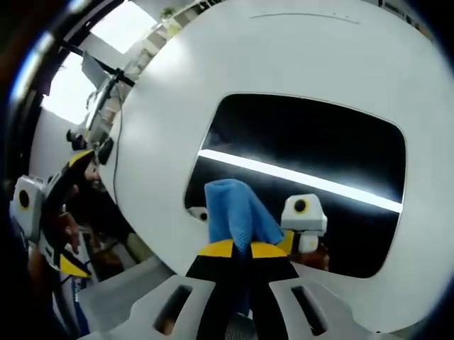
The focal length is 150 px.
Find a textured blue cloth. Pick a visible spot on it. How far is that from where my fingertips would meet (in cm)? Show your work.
Where the fingertips would meet: at (246, 234), depth ≈ 12.8 cm
Textured blue cloth: at (240, 217), depth ≈ 11.1 cm
Ahead = object depth - fingertip depth = 11.1 - 12.8 = -1.7 cm
Right of the fingertips ≈ -0.7 cm
Down from the fingertips ≈ -2.1 cm
Straight-line distance = √(ahead² + right² + down²) = √((-1.7)² + (-0.7)² + (-2.1)²) = 2.8 cm
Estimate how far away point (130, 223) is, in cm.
23.0
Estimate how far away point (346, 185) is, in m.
0.103
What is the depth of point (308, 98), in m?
0.134
